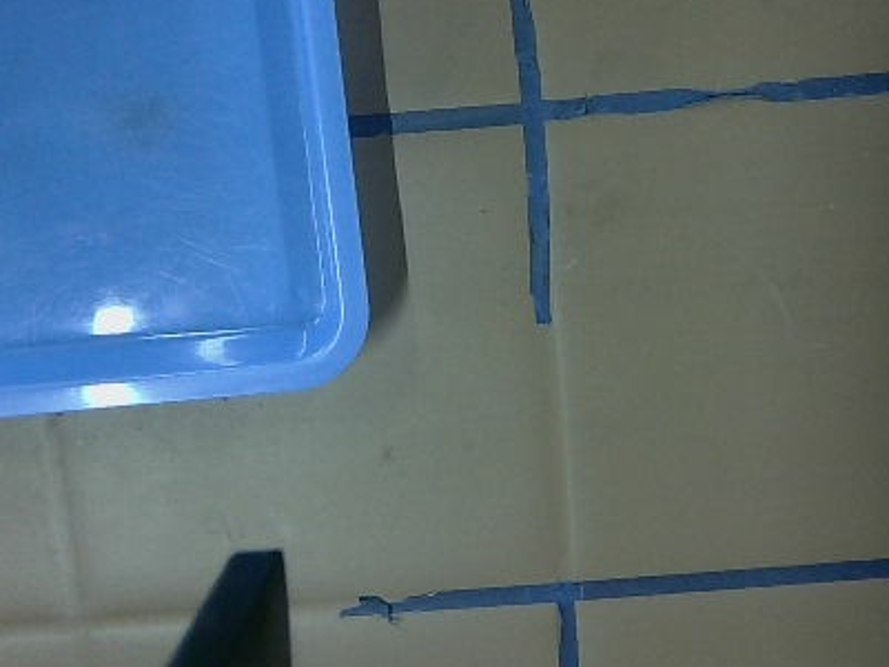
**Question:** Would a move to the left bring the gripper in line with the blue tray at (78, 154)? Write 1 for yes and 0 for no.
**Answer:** 1

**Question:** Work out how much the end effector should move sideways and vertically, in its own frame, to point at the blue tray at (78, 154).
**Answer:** left: 8.6 inches, then up: 1.6 inches

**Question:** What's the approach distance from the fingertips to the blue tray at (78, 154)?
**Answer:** 13.0 inches

